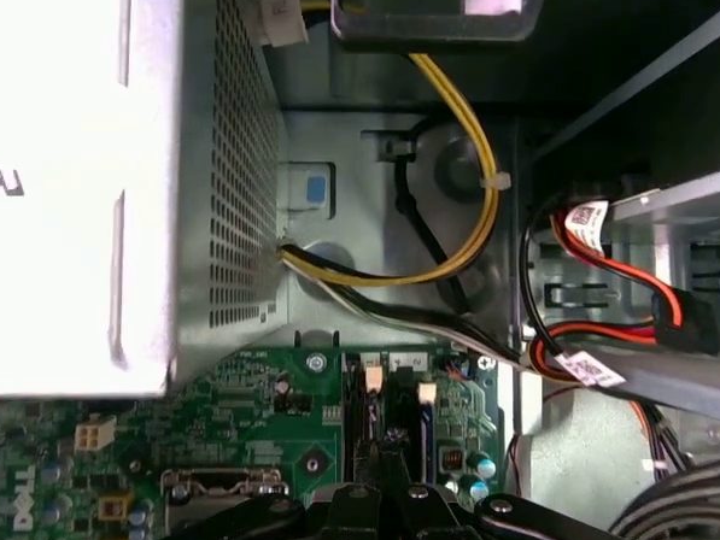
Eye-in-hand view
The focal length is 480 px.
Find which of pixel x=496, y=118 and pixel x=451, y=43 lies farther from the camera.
Pixel x=496, y=118
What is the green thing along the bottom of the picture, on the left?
It is a computer circuit board with electronic parts mounted on it.
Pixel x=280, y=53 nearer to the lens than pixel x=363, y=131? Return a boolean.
True
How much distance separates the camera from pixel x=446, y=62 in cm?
Approx. 17.3 centimeters
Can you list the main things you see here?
Metal case, perforated metal box, cables, green circuit board, black gripper
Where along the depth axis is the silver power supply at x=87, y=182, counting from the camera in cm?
Approx. 6.5 centimeters
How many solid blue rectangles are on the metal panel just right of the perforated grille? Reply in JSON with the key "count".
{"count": 1}
